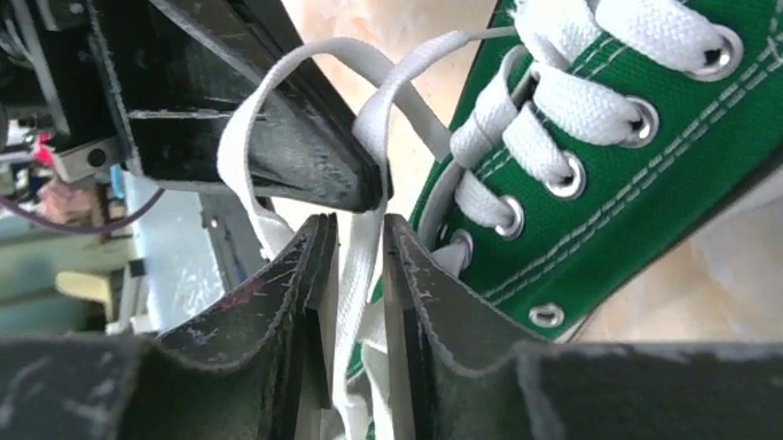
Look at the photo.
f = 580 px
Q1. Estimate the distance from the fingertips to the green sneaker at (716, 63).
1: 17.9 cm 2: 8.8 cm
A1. 2

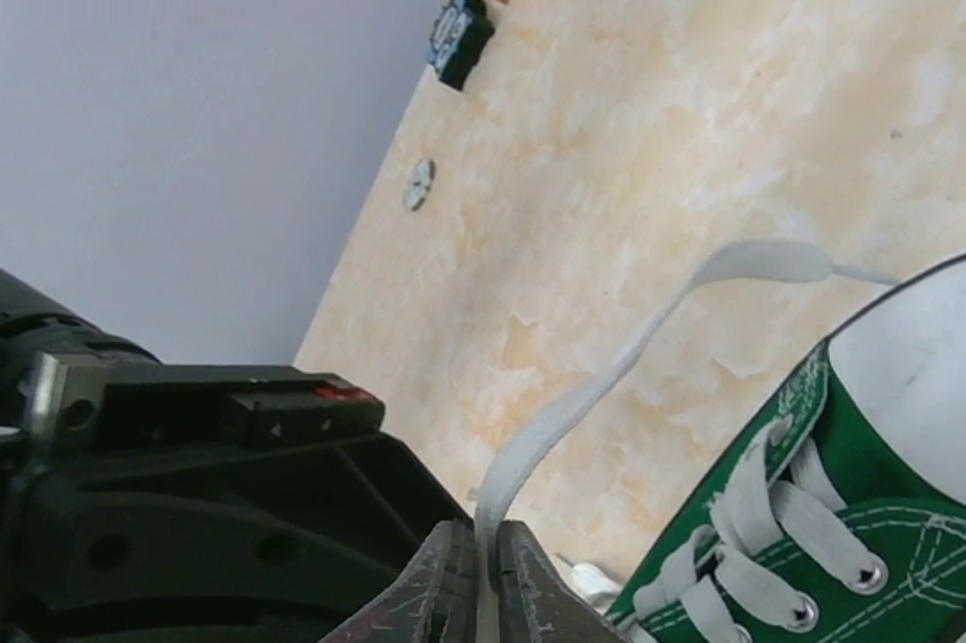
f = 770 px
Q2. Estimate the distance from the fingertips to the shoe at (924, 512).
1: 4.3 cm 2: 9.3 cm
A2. 2

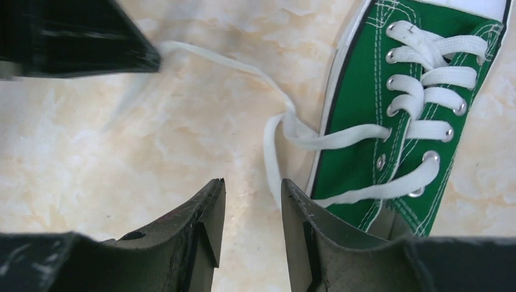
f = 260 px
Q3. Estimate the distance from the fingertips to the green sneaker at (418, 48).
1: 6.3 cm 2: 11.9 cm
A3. 2

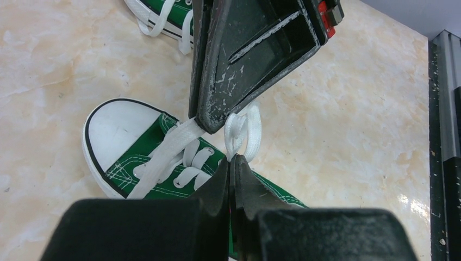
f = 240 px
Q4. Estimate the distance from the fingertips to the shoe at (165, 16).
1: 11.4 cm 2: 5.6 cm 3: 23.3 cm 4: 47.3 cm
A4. 3

